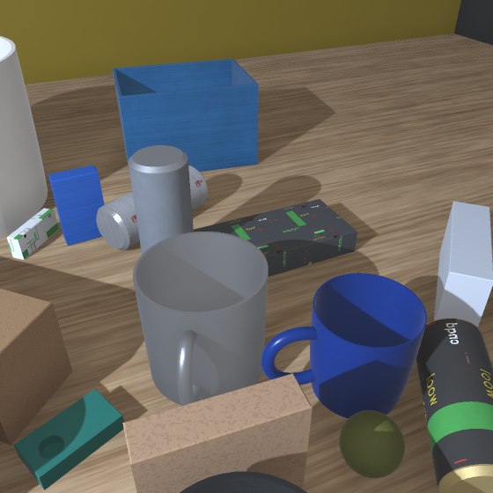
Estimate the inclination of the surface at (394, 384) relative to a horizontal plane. 87 deg.
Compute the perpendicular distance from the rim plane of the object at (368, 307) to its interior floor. 77 mm.
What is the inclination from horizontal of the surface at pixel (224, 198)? 0 deg.
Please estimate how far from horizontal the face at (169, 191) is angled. 90 deg.
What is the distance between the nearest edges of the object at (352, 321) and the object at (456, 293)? 64 mm.
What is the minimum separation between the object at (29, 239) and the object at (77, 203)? 16 mm.
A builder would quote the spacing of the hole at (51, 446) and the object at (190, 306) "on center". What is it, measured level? 135 mm.
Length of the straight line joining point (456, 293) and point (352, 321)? 95 mm.
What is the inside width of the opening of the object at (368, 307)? 78 mm.
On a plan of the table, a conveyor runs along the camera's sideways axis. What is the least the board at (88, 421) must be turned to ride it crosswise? 43 deg.
